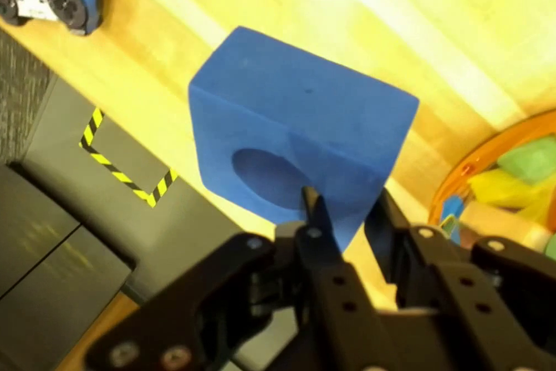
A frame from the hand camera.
With the gripper opened to 16 centimetres, will the blue block @ (301, 94) fit between the fingers? Write 1 for yes and 0 for no.
1

